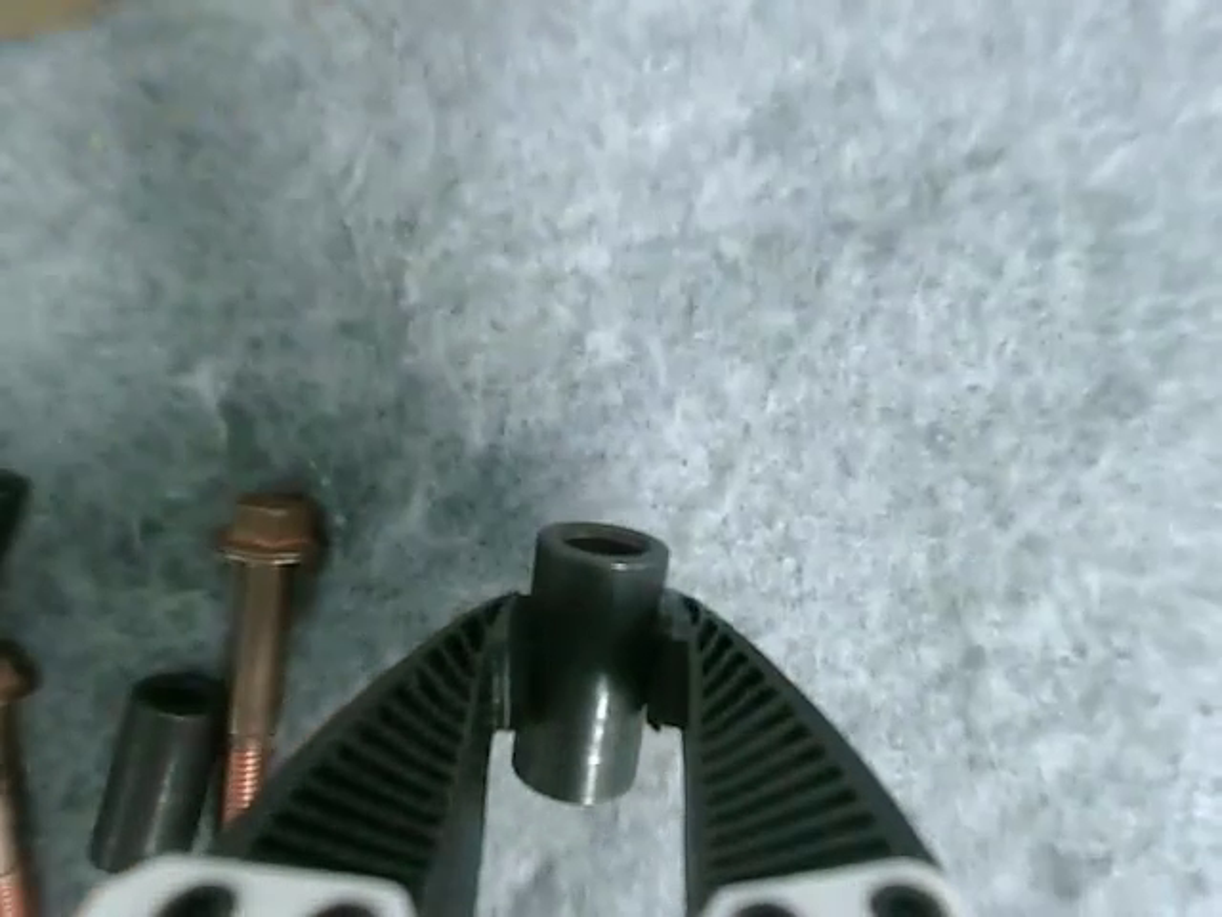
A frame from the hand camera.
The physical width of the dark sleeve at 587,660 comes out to 1.9 centimeters.
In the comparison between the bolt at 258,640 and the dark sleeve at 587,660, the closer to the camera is the dark sleeve.
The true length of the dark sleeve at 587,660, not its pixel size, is 3.7 centimeters.
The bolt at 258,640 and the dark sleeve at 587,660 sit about 8.1 centimeters from each other.
